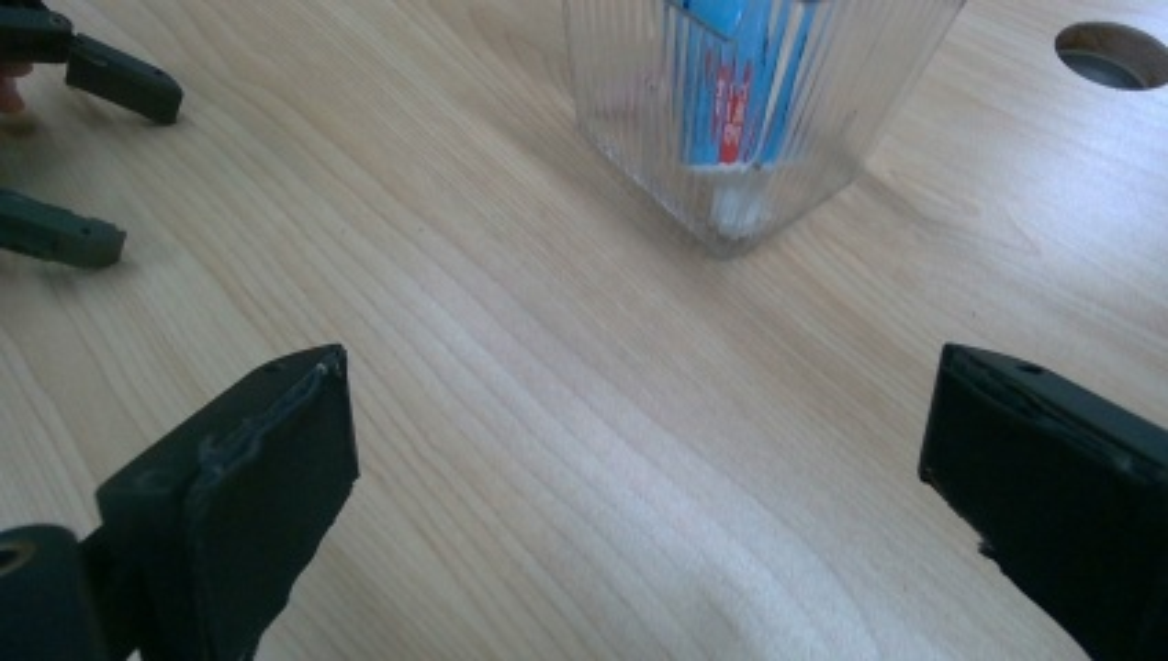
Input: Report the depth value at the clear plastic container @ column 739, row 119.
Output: around 174mm
